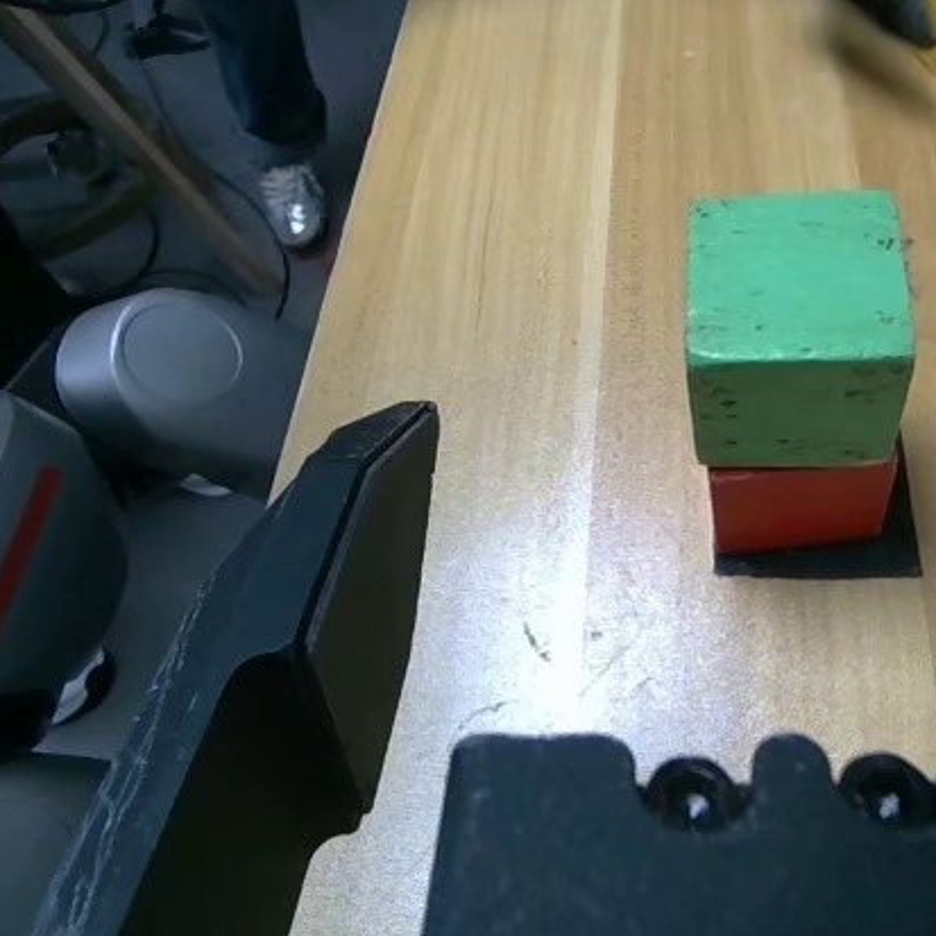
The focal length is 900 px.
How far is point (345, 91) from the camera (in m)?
1.529
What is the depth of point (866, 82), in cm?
29.8
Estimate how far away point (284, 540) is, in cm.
9.0
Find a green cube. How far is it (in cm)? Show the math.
Pixel: (798, 298)
Opposite edges: (801, 196), (801, 465)
Apparent size = 465 - 196 = 269 px
Actual size ~ 5.1 cm
Distance = focal length * actual size / apparent size = 900 * 5.1 / 269 = 17.1 cm
